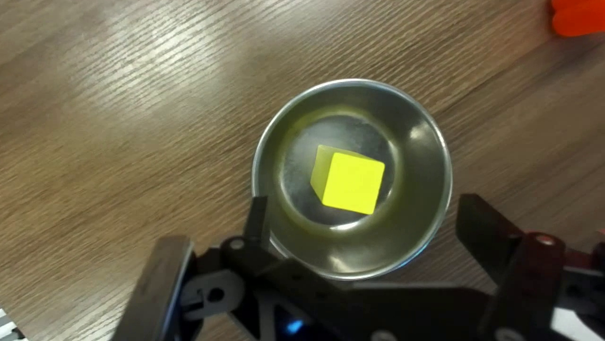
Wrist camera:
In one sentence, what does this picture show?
It shows a dark gripper over a metal bowl that holds a yellow block, on a wood-grain surface.
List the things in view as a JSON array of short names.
["metal bowl", "yellow block", "wood-grain surface", "dark gripper", "red-orange object"]
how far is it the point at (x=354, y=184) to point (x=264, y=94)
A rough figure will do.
4 inches.
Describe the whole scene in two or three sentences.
A round, shiny metal bowl sits on a brown wood-grain surface with a bright yellow block inside it. The dark parts of a gripper reach in from the bottom of the picture, on either side of the bowl. Part of a red-orange object shows in the top right corner.
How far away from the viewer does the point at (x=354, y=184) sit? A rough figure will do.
8 inches.
